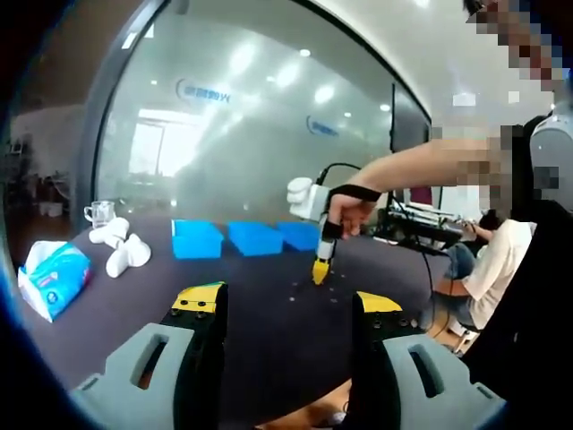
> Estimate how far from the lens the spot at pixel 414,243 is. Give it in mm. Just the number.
682
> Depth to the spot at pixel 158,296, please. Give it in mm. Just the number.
206
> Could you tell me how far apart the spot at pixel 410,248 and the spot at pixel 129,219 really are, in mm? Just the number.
1110
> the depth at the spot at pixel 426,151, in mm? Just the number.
232
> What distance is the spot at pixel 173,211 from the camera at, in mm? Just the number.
626
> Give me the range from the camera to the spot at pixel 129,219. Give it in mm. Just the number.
514
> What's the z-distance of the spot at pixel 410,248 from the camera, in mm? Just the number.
657
